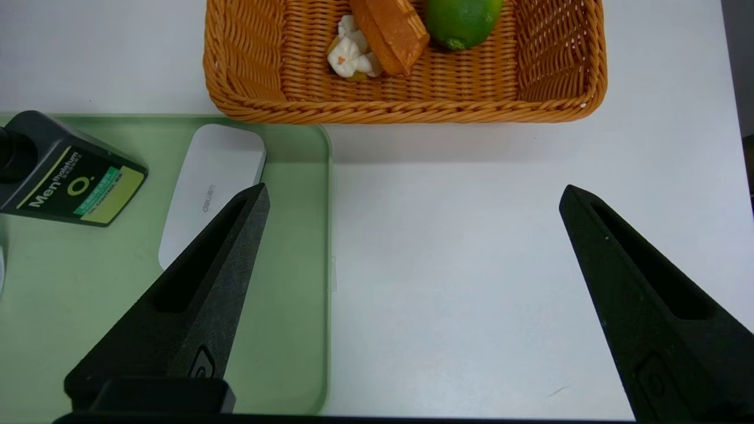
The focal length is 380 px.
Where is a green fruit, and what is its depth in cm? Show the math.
Position in the image: (459, 19)
Edges: (426, 25), (495, 25)
Span in pixels = 495 - 426 = 69 px
Real span ≈ 5.7 cm
Distance from the camera = focal length * real span / span in pixels = 380 * 5.7 / 69 = 31.4 cm
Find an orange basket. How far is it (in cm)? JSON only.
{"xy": [530, 77], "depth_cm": 34.4}
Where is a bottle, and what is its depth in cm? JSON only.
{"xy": [72, 181], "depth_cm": 26.4}
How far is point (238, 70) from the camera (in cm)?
29.0
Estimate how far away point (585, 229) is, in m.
0.103
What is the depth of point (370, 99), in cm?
34.9
